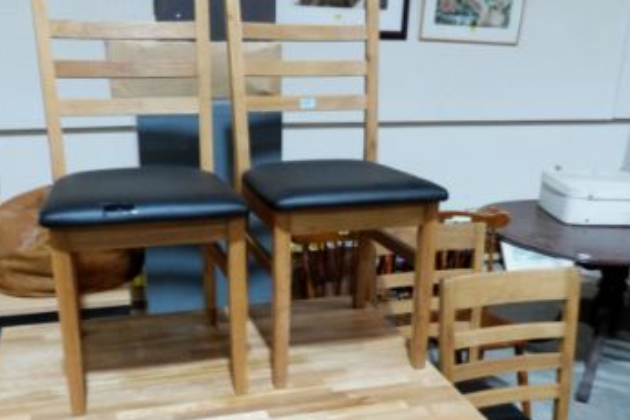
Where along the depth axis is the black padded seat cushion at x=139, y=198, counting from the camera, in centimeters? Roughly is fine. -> approximately 182 centimeters
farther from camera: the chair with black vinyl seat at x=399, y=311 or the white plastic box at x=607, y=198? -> the white plastic box
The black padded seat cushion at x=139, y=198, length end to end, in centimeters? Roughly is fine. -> approximately 39 centimeters
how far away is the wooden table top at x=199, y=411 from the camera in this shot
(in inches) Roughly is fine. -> approximately 76 inches
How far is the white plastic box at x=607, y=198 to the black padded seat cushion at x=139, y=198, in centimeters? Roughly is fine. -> approximately 180 centimeters
